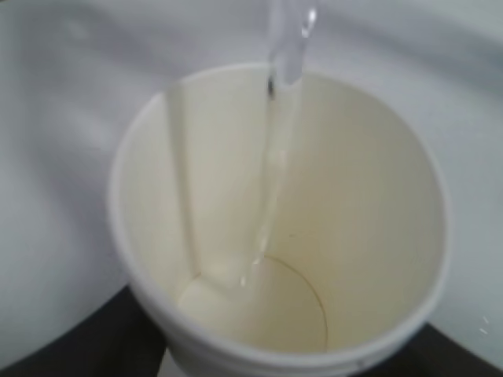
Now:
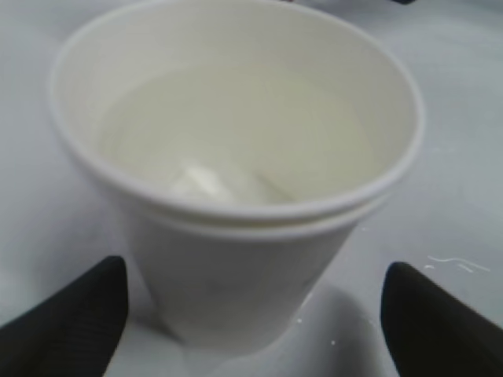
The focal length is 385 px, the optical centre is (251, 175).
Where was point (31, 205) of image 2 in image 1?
[76, 256]
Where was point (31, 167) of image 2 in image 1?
[77, 219]
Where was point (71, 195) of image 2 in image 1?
[107, 249]
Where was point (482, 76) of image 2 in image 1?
[485, 142]
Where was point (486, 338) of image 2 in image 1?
on the gripper
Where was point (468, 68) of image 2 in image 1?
[473, 132]
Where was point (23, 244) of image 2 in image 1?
[69, 292]
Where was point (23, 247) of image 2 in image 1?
[69, 295]
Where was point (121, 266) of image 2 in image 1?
on the gripper
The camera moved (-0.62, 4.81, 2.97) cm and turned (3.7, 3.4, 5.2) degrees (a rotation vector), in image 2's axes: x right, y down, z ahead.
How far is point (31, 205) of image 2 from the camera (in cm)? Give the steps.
In image 1: (76, 256)
Lens distortion: small
With the camera's turn undone = (76, 256) rotated by (-3.7, -3.4, -5.2) degrees = (54, 303)
Disparity in y = 303 - 205 = 98 px
Pixels from centre = 303 - 175 = 128 px
Depth = (focal length · move down - pixels from centre · move ahead) / disparity = (385 · 4.81 - 128 · 2.97) / 98 = (1851.85 - 380.16) / 98 = 1471.69 / 98 = 15.0 cm
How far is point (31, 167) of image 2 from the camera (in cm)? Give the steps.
In image 1: (77, 219)
Lens distortion: small
With the camera's turn undone = (77, 219) rotated by (-3.7, -3.4, -5.2) degrees = (53, 263)
Disparity in y = 263 - 167 = 96 px
Pixels from centre = 263 - 175 = 88 px
Depth = (focal length · move down - pixels from centre · move ahead) / disparity = (385 · 4.81 - 88 · 2.97) / 96 = (1851.85 - 261.36) / 96 = 1590.49 / 96 = 16.6 cm
